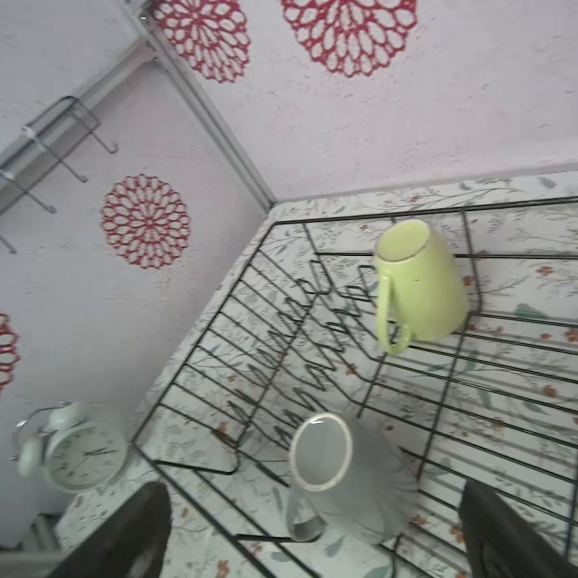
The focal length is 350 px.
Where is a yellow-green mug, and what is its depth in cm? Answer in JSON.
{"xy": [422, 291], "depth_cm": 33.5}
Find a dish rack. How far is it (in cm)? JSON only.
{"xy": [561, 402], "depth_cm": 31.0}
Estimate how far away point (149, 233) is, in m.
0.700
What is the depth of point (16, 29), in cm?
52.3
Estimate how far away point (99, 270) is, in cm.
64.1
